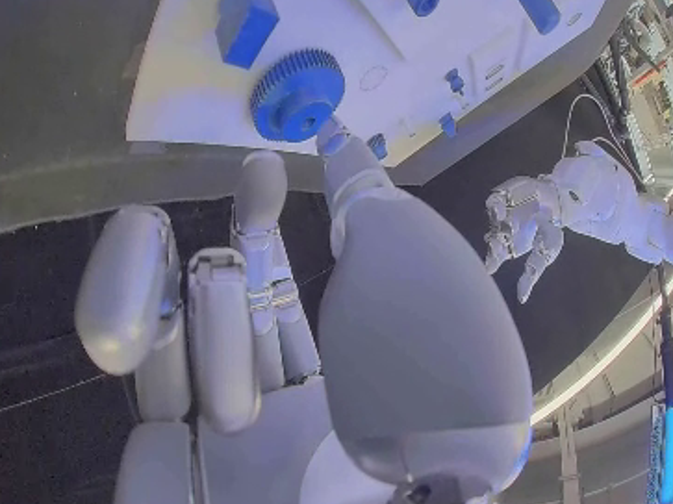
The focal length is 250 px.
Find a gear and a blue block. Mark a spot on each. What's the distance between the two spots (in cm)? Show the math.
Gear: pixel (299, 93), depth ≈ 12.5 cm
Blue block: pixel (245, 17), depth ≈ 6.5 cm
Difference in the image plane ≈ 1.2 cm
Depth difference = 12.5 − 6.5 = 6.0 cm
Distance = √(difference in the image plane² + depth difference²) = √(1.2² + 6.0²) = 6.1 cm
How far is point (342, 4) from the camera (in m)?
0.10
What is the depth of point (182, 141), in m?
0.14
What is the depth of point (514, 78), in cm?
27.6
